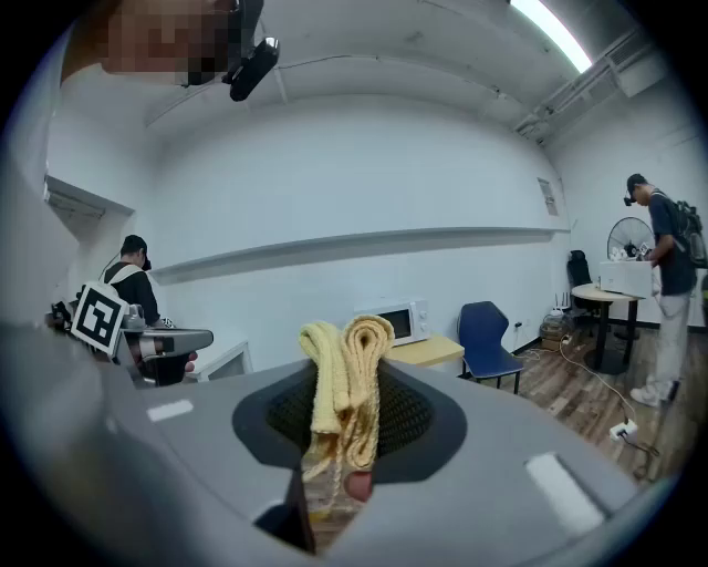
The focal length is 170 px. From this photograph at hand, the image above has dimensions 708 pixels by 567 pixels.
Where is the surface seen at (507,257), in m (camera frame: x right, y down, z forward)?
(1.717, -0.234, 1.467)

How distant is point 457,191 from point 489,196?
42.9 cm

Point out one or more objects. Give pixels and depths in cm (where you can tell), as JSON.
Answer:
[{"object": "round table", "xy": [606, 297]}, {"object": "person", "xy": [669, 281]}, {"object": "microwave", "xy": [402, 323], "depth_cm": 93.2}, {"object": "cloth", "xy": [345, 372], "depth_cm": 8.3}]

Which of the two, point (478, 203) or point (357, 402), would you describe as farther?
point (478, 203)

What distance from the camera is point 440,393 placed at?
6.3 centimetres

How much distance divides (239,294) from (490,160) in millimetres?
2970

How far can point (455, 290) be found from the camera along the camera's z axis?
1406mm

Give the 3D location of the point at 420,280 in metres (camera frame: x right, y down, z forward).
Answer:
(0.587, 0.019, 1.389)

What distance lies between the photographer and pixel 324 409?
7.6cm

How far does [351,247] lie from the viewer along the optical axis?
1.366m

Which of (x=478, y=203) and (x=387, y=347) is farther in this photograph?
(x=478, y=203)

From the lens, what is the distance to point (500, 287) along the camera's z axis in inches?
56.87

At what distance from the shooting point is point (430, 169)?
1.273m

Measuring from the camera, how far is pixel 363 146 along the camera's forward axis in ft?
4.039

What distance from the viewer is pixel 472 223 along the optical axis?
128.6 cm

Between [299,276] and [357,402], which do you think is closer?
[357,402]

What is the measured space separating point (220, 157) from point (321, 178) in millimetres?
1071
